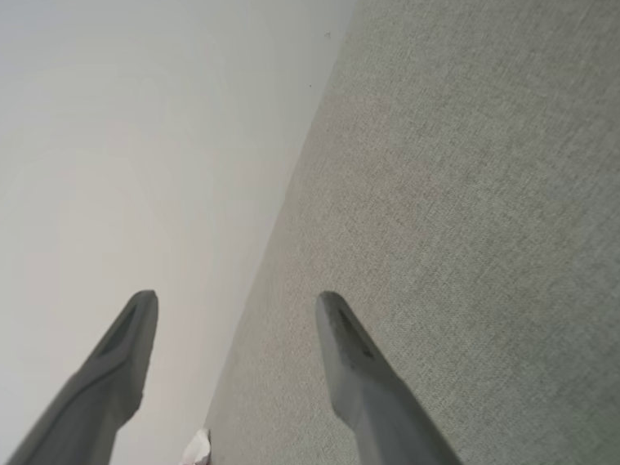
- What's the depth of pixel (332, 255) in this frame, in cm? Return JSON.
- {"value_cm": 27.5}
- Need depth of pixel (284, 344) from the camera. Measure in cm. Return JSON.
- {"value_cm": 32.4}
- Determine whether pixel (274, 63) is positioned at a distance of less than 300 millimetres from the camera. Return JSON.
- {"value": false}
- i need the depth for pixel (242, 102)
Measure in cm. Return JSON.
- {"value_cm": 54.5}
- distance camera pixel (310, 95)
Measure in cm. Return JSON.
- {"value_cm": 56.2}
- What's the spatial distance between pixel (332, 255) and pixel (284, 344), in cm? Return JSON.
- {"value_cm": 9.5}
